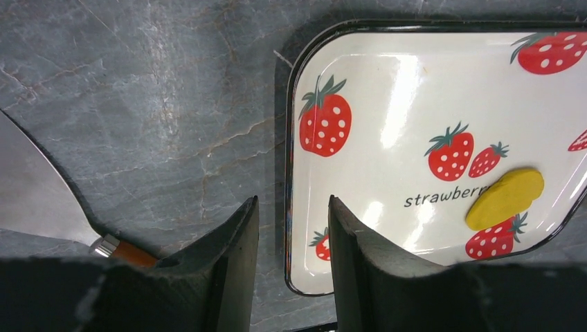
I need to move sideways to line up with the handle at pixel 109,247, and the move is 140 mm left.
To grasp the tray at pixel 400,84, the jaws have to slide right.
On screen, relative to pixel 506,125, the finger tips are lower.
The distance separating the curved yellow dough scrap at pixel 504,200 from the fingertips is 281 mm.
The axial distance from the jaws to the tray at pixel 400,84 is 108 mm.
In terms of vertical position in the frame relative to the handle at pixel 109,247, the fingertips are further up.
